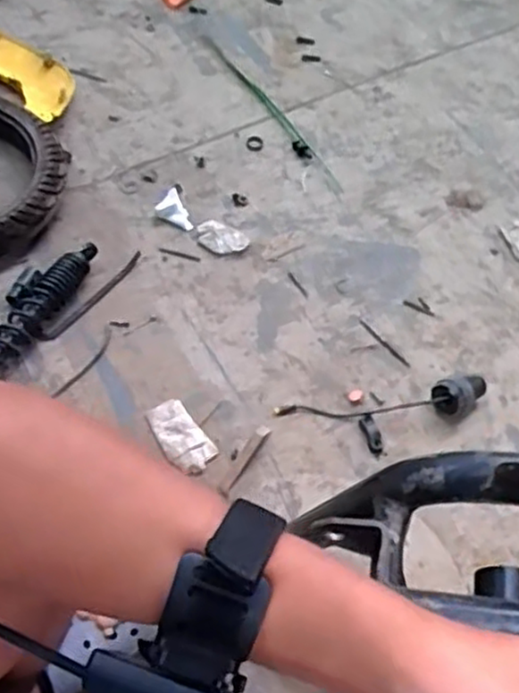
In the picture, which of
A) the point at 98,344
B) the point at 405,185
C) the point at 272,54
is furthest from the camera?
the point at 272,54

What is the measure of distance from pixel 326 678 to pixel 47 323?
0.760m

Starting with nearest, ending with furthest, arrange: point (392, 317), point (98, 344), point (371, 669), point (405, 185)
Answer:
point (371, 669), point (98, 344), point (392, 317), point (405, 185)

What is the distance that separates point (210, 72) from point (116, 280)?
1.553 feet

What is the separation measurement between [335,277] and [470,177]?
0.335m

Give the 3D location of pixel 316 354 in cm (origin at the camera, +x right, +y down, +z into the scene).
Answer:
(7.8, 1.1, 99.9)

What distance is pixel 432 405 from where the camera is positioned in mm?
933

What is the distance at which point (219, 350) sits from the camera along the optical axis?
0.979m

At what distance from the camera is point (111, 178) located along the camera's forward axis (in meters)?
1.105

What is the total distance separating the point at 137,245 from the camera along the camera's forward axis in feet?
3.415

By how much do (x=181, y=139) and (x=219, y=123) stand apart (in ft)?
0.245

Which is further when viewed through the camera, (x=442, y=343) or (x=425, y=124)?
(x=425, y=124)

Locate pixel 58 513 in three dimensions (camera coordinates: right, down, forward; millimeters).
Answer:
(-76, 63, 266)

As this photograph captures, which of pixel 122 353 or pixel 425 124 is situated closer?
pixel 122 353

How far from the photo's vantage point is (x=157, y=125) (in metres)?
1.173

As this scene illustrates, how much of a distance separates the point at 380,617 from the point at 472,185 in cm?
106.9

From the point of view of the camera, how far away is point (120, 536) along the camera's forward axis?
0.264 m

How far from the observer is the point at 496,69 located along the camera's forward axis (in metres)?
1.408

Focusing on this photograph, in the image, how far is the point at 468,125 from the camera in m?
1.303

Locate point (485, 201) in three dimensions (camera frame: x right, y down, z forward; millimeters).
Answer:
(367, -236, 1202)

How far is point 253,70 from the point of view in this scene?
1.280m

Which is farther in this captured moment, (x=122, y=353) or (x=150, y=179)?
(x=150, y=179)

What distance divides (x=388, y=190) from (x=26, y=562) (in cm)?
101.3
